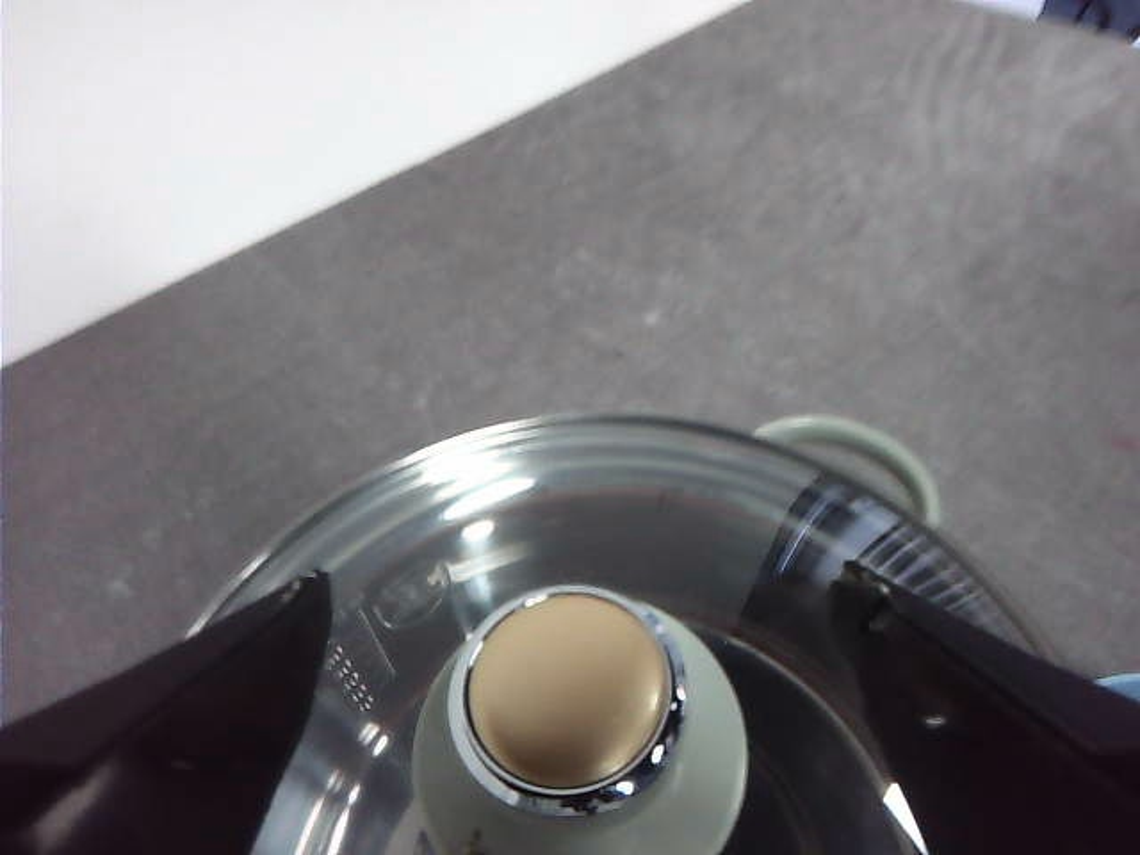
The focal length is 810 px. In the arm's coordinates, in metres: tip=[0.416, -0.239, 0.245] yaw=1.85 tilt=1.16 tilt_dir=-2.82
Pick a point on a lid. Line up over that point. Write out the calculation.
Lid: at (709, 526)
Spot straight below the gripper: (604, 709)
Error right in the picture ≈ 0.032 m
Error up in the picture ≈ 0.098 m
Picture right, in the arm's axes = (cos(yaw), sin(yaw)) = (cos(1.85), sin(1.85)) = (-0.276, 0.961)
Picture up, in the arm's axes = (-sin(yaw), cos(yaw)) = (-0.961, -0.276)
Move = error right · picture right + error up · picture up = 0.032 · (-0.276, 0.961) + 0.098 · (-0.961, -0.276) = (-0.103, 0.004) m
Goal = tip + move = (0.416, -0.239) + (-0.103, 0.004) = (0.313, -0.235) m
Distance to move = √((-0.103)² + 0.004²) = 0.103 m
Lined up before moving (within 0.02 m)? 0.103 ≥ 0.02, so no
